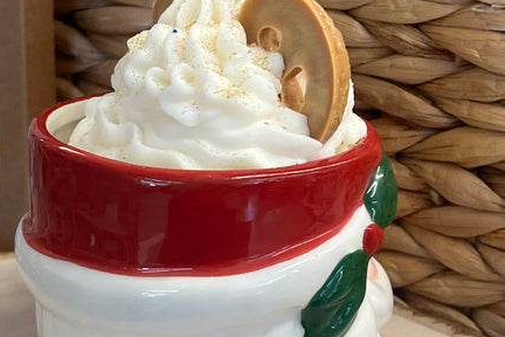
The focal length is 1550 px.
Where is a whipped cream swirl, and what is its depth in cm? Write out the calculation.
Location: (202, 95)
Endpoints: (90, 100), (361, 121)
Size in pixels = sqrt((361 - 90)^2 + (121 - 100)^2) = 272 px
True size ≈ 8.5 cm
Distance = focal length * true size / size in pixels = 1550 * 8.5 / 272 = 48.4 cm
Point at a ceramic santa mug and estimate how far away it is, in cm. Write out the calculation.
Location: (206, 293)
Endpoints: (20, 261), (381, 324)
Size in pixels = sqrt((381 - 20)^2 + (324 - 261)^2) = 366 px
True size ≈ 11.4 cm
Distance = focal length * true size / size in pixels = 1550 * 11.4 / 366 = 48.3 cm
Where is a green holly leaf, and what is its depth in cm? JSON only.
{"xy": [336, 301], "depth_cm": 48.1}
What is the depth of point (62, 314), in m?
0.489
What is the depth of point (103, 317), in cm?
47.7
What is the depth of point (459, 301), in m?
0.590
